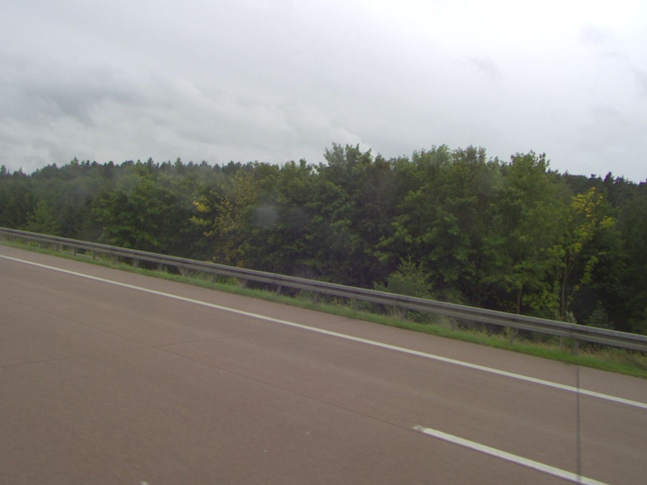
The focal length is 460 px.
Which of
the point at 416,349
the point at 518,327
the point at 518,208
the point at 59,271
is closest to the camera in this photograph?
the point at 416,349

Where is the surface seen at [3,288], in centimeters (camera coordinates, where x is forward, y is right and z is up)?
(888, -643, -88)

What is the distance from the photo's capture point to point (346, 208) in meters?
42.9

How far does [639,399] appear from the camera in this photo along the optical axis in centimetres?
714

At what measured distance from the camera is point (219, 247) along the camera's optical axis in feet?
171

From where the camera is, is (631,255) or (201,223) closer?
(631,255)

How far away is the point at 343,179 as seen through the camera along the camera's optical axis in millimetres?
47975

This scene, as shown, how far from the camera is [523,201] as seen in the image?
3542 centimetres

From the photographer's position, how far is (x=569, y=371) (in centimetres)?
864

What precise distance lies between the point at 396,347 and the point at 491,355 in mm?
2056

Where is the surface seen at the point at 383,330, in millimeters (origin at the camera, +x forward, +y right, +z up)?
(10516, 1351, -1933)

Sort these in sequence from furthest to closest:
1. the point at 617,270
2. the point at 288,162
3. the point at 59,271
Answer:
the point at 288,162
the point at 617,270
the point at 59,271

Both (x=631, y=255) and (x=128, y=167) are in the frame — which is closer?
(x=631, y=255)

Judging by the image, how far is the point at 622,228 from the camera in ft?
142

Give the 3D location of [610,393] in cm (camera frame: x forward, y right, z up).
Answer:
(737, 449, -227)

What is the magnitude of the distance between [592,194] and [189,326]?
119 ft

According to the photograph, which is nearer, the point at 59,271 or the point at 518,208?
the point at 59,271

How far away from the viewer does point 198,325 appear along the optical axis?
26.0 ft

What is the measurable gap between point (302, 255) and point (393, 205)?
1088 centimetres

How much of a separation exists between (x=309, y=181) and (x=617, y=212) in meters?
27.5

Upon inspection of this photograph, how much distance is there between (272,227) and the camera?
153 ft

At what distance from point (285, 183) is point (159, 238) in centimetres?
1686

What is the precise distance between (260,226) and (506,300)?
2494cm
